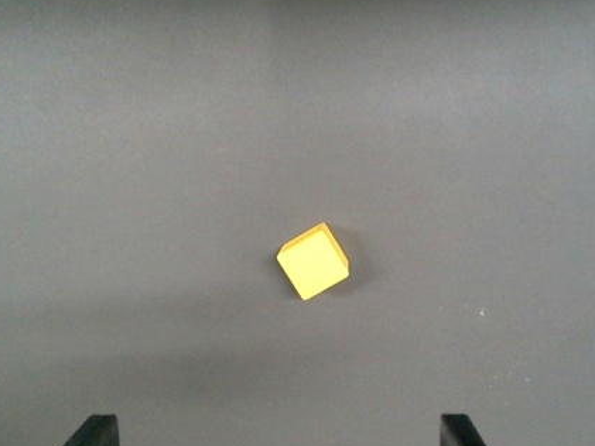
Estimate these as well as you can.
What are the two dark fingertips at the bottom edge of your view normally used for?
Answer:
Gripping and picking up objects
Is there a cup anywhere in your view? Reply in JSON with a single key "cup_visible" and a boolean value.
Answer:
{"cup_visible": false}
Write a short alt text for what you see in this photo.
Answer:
Yellow cube on a plain grey surface
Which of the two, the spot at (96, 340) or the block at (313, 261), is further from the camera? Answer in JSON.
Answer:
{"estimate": "spot at (96, 340)"}
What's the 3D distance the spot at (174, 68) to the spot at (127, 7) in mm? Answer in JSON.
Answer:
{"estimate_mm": 72}
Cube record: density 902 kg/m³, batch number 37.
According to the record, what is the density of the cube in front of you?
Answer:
902 kg/m³
